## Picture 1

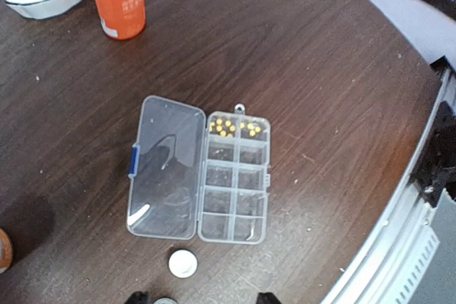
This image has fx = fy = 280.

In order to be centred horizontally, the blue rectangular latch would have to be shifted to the right.
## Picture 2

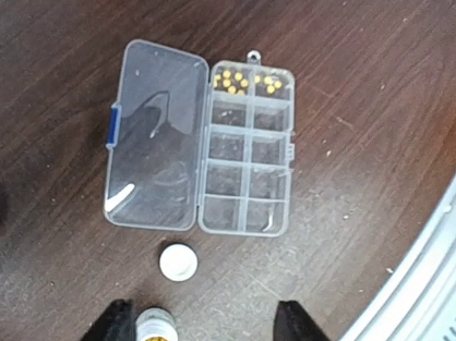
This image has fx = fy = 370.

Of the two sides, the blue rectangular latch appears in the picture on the left.
